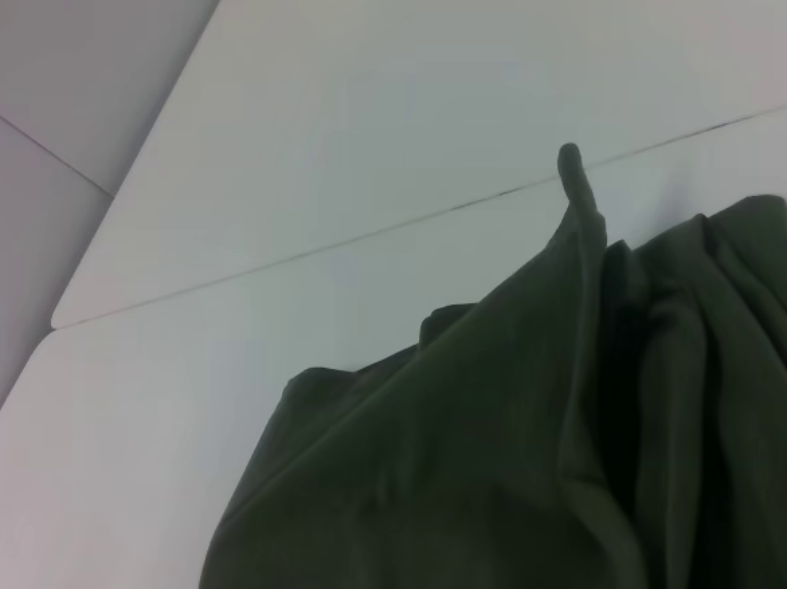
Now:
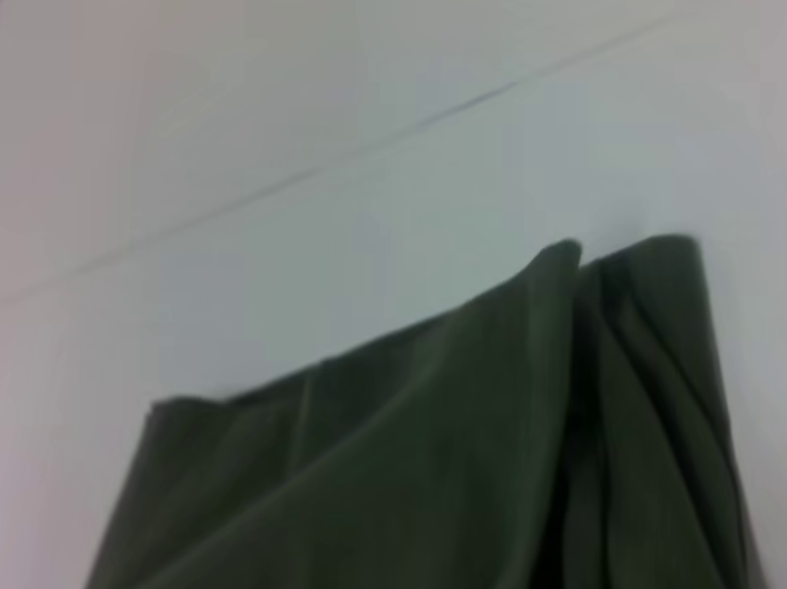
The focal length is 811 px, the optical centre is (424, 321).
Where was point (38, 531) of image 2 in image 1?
[214, 508]
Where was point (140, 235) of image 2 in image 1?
[335, 237]
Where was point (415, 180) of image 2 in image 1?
[635, 202]
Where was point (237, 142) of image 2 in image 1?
[440, 155]
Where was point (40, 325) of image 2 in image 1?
[230, 313]
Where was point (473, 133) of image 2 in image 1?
[705, 158]
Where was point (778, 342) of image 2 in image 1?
out of view
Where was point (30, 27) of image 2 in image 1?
[238, 39]
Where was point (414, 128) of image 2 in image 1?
[636, 149]
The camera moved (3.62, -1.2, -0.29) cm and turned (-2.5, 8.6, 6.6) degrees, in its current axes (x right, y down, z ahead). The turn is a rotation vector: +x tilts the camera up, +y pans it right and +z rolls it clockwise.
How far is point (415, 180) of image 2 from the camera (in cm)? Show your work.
Same point in image 1: (635, 202)
Lens distortion: small
With the camera's turn undone = (635, 202) rotated by (2.5, -8.6, -6.6) degrees = (494, 153)
Parallax in x = 494 - 415 = 79 px
Pixels from centre = 494 - 424 = 70 px
Depth = (focal length · move right - pixels from centre · move ahead) / parallax = (811 · 3.62 - 70 · (-0.29)) / 79 = (2935.82 - (-20.3)) / 79 = 2956.12 / 79 = 37.4 cm
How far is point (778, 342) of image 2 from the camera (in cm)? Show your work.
Same point in image 1: out of view, so can't triangulate
Estimated depth ≈ 24.4 cm
